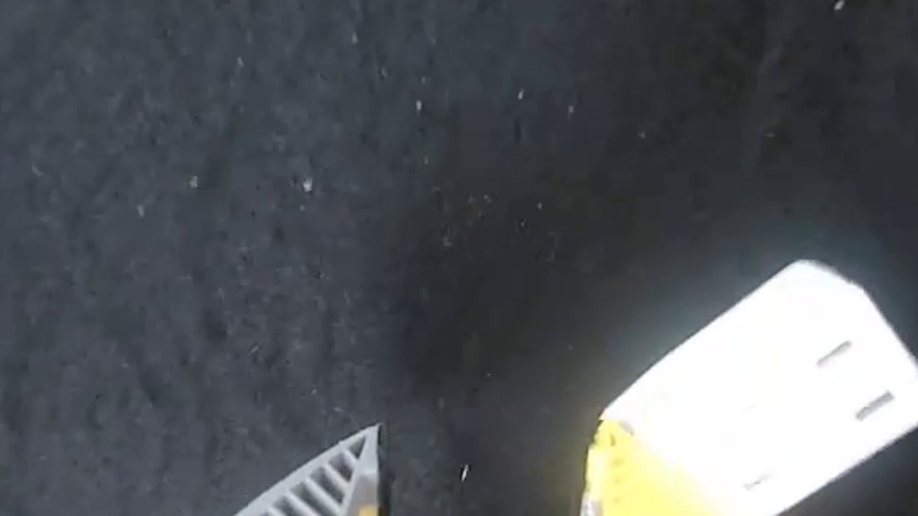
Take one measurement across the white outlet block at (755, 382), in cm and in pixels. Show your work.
Actual size ≈ 3.6 cm
Endpoints: (711, 323), (828, 481)
Apparent size = √((828 − 711)² + (481 − 323)²) = 197 px
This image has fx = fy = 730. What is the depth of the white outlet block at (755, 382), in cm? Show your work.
Depth = focal length × actual size ÷ apparent size = 730 × 3.6 ÷ 197 = 13.3 cm
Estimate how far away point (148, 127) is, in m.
0.129
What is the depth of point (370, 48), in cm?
12.8
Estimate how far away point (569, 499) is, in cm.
14.9
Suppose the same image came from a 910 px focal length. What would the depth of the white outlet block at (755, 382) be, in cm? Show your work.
Depth = focal length × actual size ÷ apparent size = 910 × 3.6 ÷ 197 = 16.6 cm
